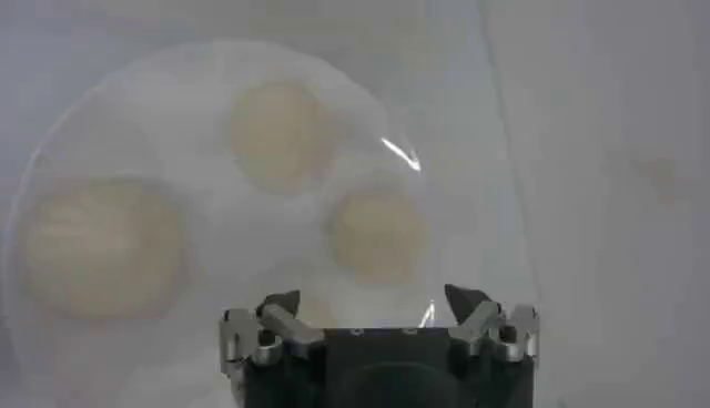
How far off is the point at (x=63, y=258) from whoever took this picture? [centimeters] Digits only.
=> 20.9
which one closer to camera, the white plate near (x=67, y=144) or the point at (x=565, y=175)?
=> white plate near (x=67, y=144)
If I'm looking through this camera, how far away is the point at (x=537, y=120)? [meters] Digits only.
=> 0.427
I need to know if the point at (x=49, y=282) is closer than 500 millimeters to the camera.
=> yes
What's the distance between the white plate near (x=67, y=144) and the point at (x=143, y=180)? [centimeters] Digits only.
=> 4.5
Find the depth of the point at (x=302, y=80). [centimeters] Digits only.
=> 29.6
